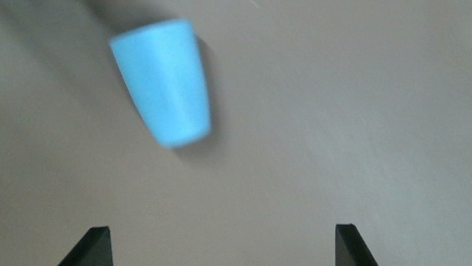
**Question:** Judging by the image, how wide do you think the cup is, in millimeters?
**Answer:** 70 millimeters.

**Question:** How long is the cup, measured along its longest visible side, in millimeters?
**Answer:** 112 millimeters.

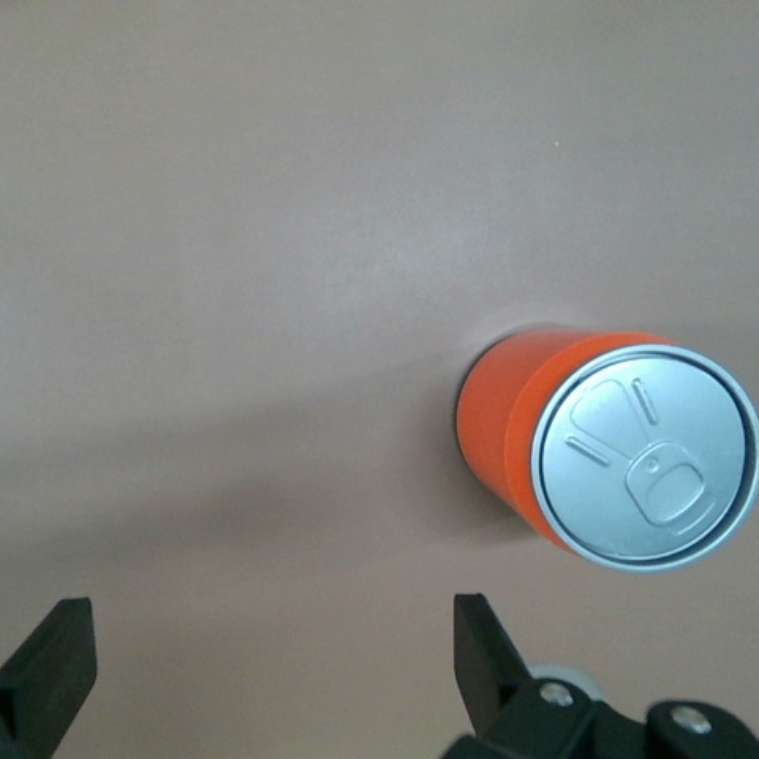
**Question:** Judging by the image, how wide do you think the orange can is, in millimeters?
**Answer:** 162 millimeters.

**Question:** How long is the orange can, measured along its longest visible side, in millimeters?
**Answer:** 246 millimeters.

